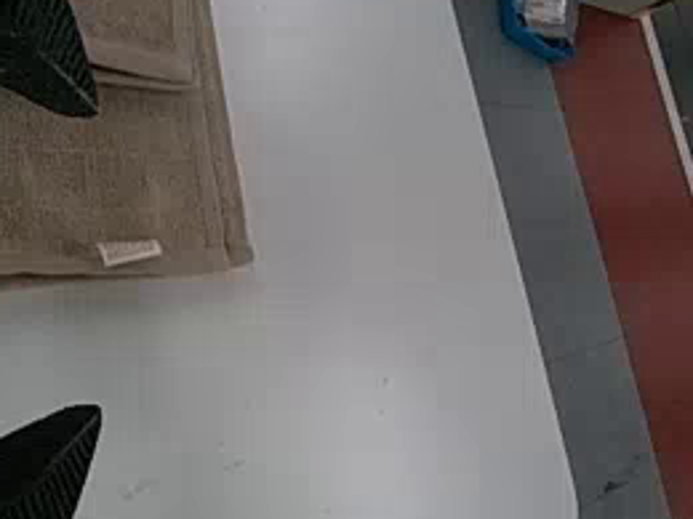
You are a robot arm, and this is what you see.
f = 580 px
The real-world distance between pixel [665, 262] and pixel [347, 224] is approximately 2.33 metres.
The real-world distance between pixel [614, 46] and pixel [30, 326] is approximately 2.71 metres.
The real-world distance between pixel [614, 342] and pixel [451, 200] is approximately 1.78 metres.
